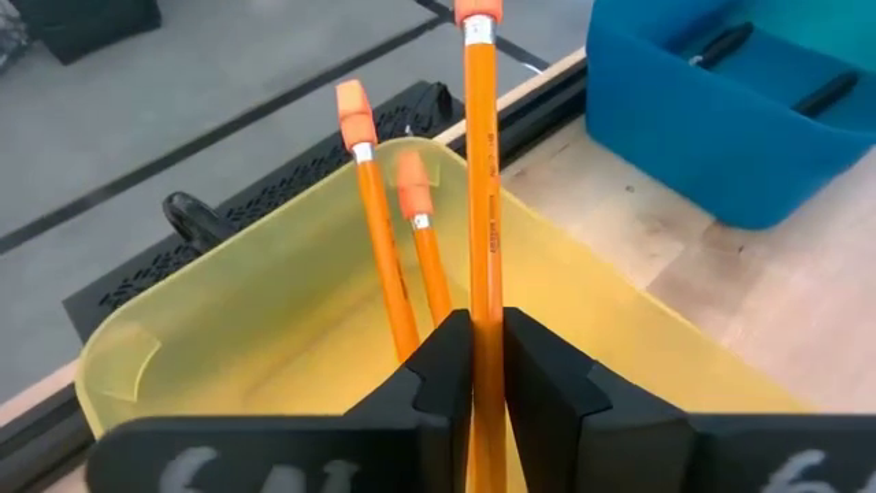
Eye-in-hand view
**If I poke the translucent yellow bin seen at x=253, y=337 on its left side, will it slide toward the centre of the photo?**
Yes.

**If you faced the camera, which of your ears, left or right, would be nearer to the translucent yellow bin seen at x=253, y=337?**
Right.

